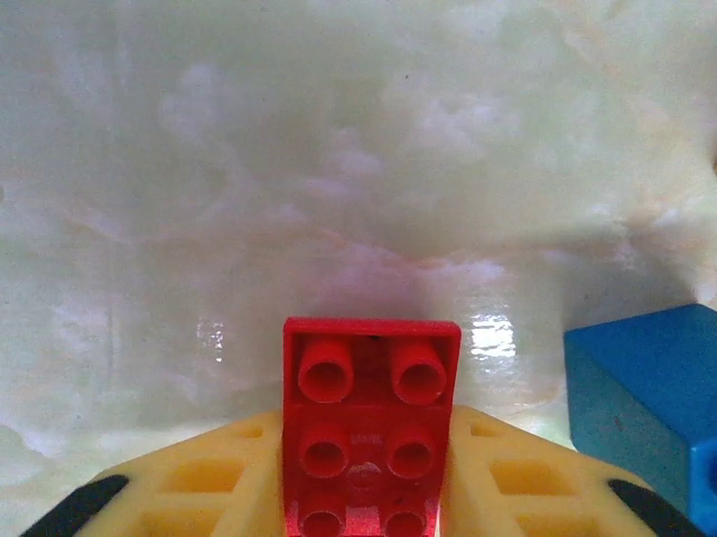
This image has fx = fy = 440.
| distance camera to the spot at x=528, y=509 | 6 centimeters. |
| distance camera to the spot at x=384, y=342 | 8 centimeters. |
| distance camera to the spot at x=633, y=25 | 8 centimeters. |
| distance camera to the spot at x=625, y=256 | 10 centimeters. |
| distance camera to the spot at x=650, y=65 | 8 centimeters. |
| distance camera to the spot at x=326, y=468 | 8 centimeters. |
